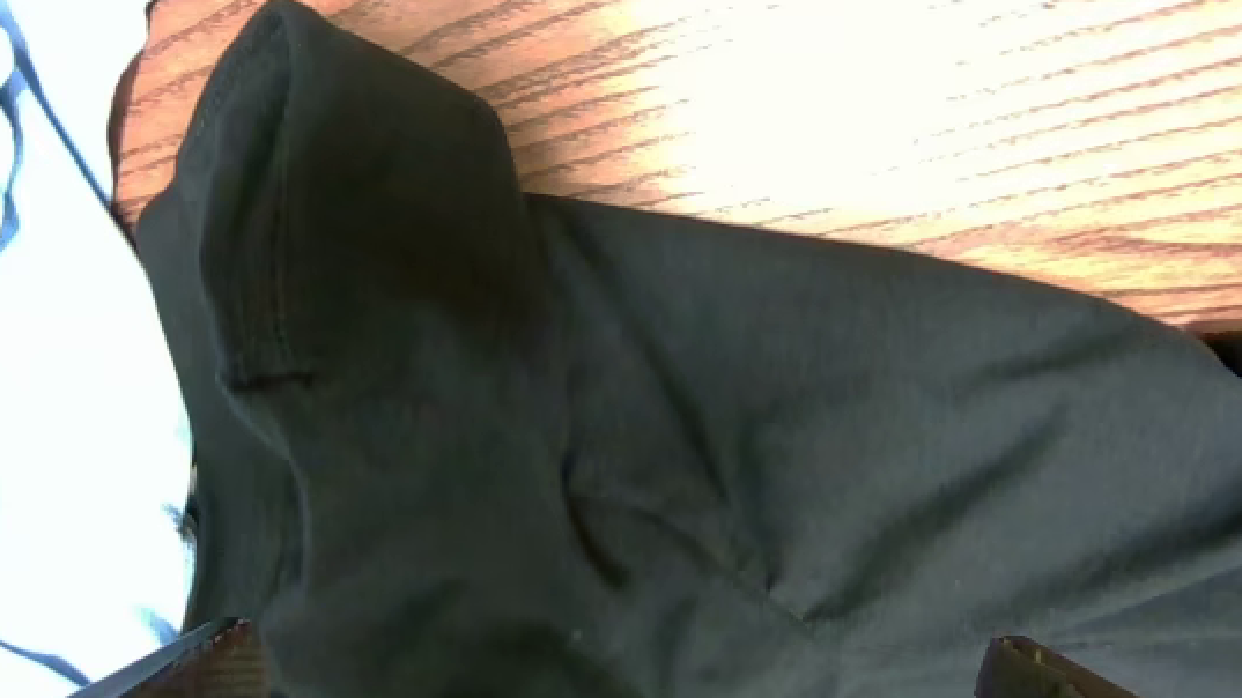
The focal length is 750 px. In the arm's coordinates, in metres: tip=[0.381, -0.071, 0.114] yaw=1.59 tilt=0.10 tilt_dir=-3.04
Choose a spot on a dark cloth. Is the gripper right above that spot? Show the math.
Dark cloth: at (655, 472)
Spot straight below the gripper: (627, 366)
Gap right in the image ≈ 0.009 m
Gap up in the image ≈ -0.033 m
Image right, in the arm's axes = (cos(yaw), sin(yaw)) = (cos(1.59), sin(1.59)) = (-0.019, 1.000)
Image up, in the arm's axes = (-sin(yaw), cos(yaw)) = (-1.000, -0.019)
Move = gap right * image right + gap up * image up = 0.009 * (-0.019, 1.000) + (-0.033) * (-1.000, -0.019) = (0.033, 0.010) m
Target = tip + move = (0.381, -0.071) + (0.033, 0.010) = (0.414, -0.061) m
Length of the move = sqrt(0.033^2 + 0.010^2) = 0.034 m
Lined up (within 0.02 m)? 0.034 >= 0.02, so no
